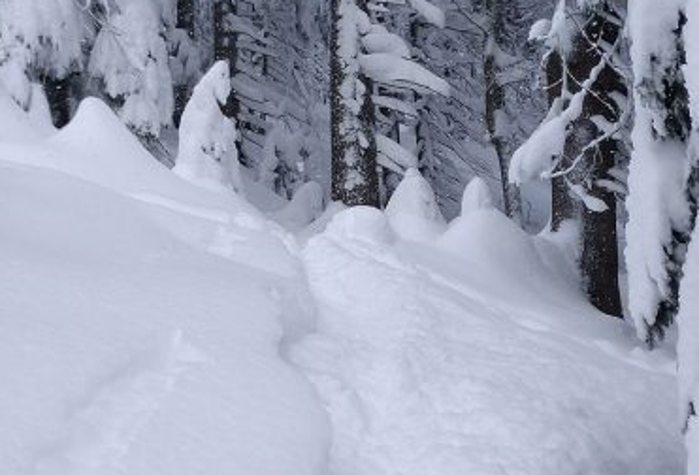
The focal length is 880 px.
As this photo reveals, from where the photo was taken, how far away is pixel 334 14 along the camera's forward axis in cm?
1084

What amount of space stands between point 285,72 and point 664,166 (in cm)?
1668

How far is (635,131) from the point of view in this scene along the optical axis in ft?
13.8

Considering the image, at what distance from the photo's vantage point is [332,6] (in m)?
10.9

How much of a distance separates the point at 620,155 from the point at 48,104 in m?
8.60

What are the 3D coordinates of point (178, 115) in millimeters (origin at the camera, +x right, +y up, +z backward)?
(-4006, 2890, -20566)

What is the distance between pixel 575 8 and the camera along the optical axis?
8.21m

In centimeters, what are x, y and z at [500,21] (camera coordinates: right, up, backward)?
(275, 395, -1581)

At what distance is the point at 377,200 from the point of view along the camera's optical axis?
1096 centimetres

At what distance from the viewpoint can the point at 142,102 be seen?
45.2 feet

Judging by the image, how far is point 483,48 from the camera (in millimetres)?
17438

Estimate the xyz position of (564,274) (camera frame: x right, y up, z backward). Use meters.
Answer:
(2.43, -0.39, -10.02)

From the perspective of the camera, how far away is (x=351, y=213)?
9505 mm

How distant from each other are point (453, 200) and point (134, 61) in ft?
30.5

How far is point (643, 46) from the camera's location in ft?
12.6
